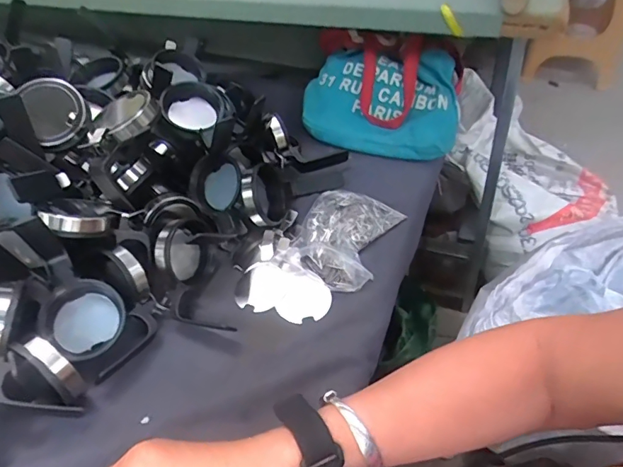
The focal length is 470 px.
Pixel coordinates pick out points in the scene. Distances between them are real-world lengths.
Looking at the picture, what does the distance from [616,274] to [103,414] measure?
596 mm

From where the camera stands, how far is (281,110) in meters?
0.855

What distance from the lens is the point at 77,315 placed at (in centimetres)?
43.9

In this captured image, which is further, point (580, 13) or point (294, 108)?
point (580, 13)

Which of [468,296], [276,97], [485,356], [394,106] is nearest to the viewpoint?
[485,356]

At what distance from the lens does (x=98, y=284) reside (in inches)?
17.14

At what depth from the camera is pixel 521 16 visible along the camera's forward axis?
498 millimetres

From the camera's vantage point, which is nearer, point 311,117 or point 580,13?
point 311,117

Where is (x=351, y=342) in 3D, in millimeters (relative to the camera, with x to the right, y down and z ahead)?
(37, 100, 429)

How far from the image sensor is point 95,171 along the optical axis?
1.474 ft

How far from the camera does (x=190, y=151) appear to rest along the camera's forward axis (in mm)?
559

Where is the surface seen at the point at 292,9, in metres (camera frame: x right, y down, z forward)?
(-0.023, -0.280, 0.587)

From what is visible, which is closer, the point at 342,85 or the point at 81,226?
the point at 81,226

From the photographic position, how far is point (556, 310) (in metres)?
0.466

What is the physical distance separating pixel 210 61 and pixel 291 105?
157mm

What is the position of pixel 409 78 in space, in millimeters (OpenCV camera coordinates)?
(131, -208, 623)

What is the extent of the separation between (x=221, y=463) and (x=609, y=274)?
537 millimetres

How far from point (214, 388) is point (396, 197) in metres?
0.308

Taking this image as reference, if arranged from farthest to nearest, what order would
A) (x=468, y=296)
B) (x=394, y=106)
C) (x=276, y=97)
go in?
1. (x=468, y=296)
2. (x=276, y=97)
3. (x=394, y=106)

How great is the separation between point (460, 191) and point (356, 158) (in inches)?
22.65

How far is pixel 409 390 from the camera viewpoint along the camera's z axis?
313mm

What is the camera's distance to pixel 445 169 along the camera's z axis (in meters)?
0.951

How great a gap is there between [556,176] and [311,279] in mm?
829
